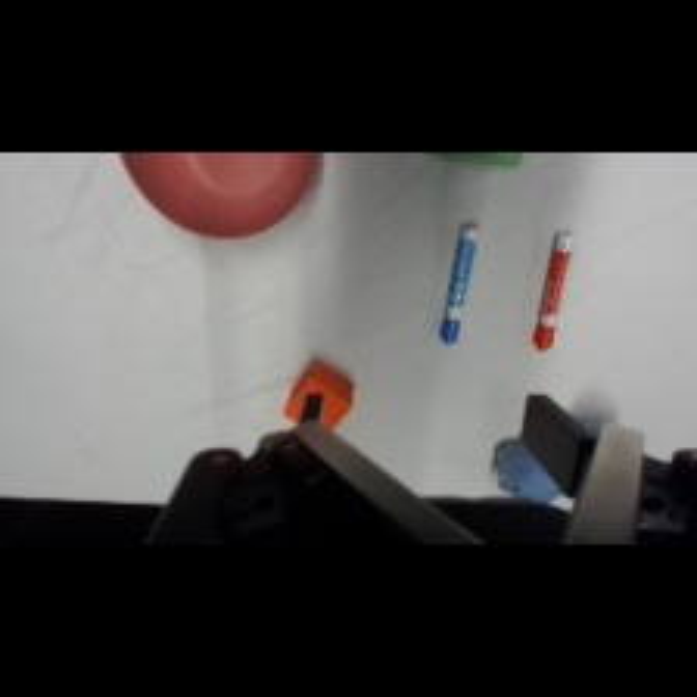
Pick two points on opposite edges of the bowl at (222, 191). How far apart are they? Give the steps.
Actual span ≈ 14.3 cm
Edges: (144, 196), (306, 196)
Span in pixels = 306 - 144 = 162 px
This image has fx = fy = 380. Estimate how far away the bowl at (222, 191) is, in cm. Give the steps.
Depth = focal length × actual span / span in pixels = 380 × 14.3 / 162 = 33.5 cm
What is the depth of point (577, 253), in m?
0.39
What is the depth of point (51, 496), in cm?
51.2
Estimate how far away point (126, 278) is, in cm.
41.2
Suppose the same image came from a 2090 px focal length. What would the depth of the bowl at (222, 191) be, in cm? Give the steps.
Depth = focal length × actual span / span in pixels = 2090 × 14.3 / 162 = 184.5 cm
